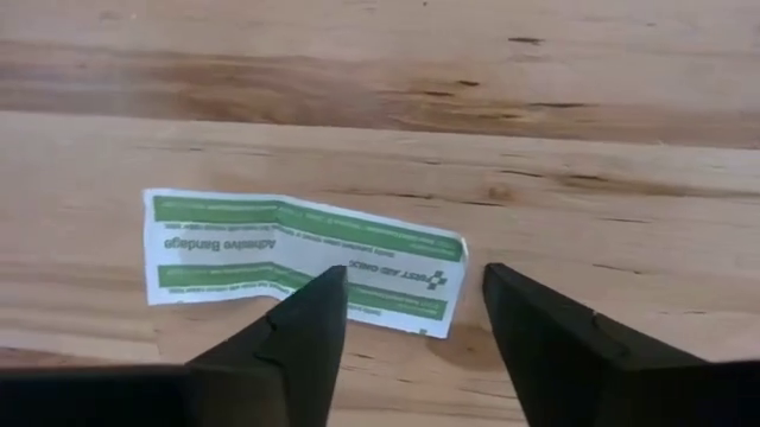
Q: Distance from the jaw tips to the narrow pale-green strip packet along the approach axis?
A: approx. 6 mm
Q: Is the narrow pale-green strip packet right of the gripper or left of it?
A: left
